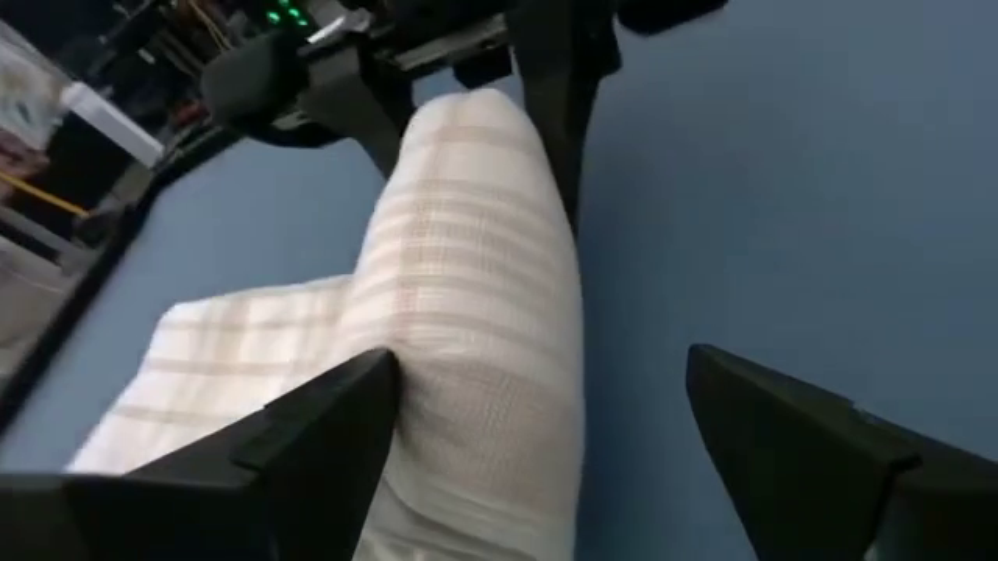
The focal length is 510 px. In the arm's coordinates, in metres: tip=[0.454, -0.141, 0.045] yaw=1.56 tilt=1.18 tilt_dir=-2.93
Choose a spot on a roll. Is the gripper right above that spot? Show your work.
Roll: pixel (485, 314)
Going straight down, the gripper lands at: (552, 377)
Offset right in the picture ≈ -0.009 m
Offset up in the picture ≈ 0.011 m
Picture right, in the arm's axes = (cos(yaw), sin(yaw)) = (cos(1.56), sin(1.56)) = (0.011, 1.000)
Picture up, in the arm's axes = (-sin(yaw), cos(yaw)) = (-1.000, 0.011)
Move = offset right × picture right + offset up × picture up = -0.009 × (0.011, 1.000) + 0.011 × (-1.000, 0.011) = (-0.011, -0.009) m
Goal = tip + move = (0.454, -0.141) + (-0.011, -0.009) = (0.443, -0.150) m
Distance to move = √((-0.011)² + (-0.009)²) = 0.014 m
Lined up (within 0.02 m)? 0.014 < 0.02, so yes
